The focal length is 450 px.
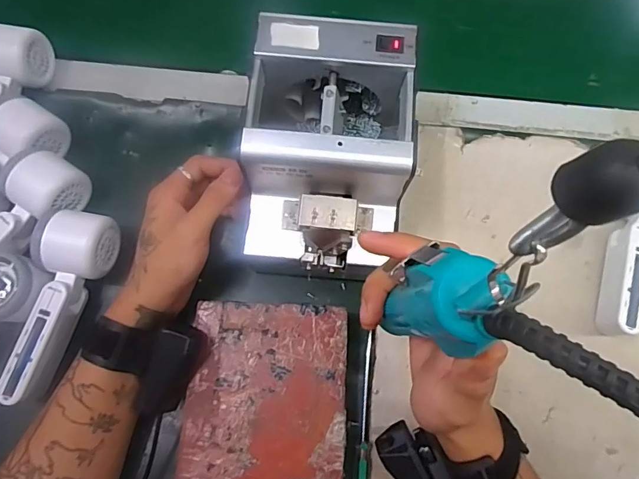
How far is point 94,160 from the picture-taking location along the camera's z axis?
1.502ft

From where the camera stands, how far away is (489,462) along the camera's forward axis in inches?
11.50

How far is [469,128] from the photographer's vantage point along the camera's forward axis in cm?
46.4

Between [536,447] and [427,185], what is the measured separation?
25.9 centimetres

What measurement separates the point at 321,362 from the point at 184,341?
111mm

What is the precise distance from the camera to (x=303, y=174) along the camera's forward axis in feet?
1.08

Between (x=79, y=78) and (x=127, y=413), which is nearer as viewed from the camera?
(x=127, y=413)

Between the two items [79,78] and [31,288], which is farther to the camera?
[79,78]

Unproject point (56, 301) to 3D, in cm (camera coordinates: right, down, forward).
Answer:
(-22.1, 5.2, 38.3)

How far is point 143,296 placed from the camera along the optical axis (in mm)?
356

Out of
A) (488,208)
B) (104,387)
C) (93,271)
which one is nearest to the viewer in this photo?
(104,387)

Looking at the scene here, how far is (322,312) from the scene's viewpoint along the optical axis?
38.6cm

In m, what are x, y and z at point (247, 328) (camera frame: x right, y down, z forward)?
(-0.061, 0.075, 0.382)

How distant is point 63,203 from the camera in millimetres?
412

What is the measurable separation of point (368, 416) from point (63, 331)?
0.911 ft

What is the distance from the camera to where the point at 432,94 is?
1.571 ft

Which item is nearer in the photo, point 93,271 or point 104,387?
point 104,387

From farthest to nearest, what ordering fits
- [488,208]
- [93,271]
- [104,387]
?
[488,208], [93,271], [104,387]

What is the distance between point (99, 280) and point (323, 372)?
0.23 m

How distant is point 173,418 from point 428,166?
0.34 m

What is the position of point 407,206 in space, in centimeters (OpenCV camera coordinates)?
(8.9, -3.3, 45.0)

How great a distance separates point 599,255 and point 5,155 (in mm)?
572

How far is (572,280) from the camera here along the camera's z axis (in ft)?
1.43
